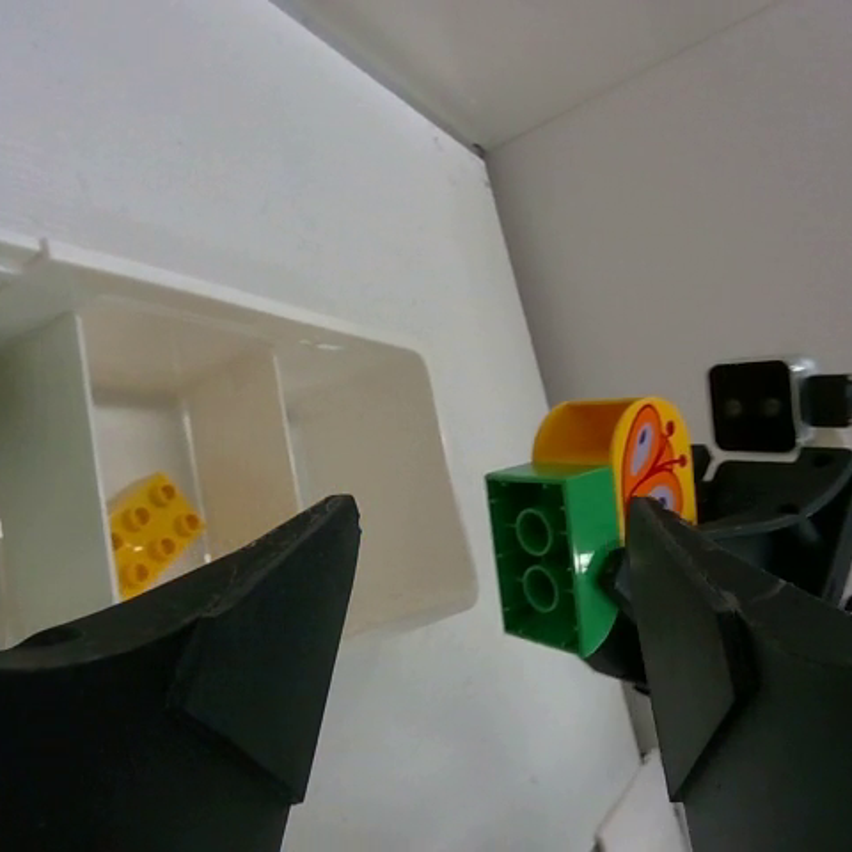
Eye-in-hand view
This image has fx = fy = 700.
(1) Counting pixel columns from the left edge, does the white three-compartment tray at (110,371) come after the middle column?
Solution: No
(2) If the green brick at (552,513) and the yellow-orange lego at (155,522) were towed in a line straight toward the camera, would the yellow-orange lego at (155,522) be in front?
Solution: No
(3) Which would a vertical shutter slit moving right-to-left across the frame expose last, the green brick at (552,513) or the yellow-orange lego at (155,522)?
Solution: The yellow-orange lego
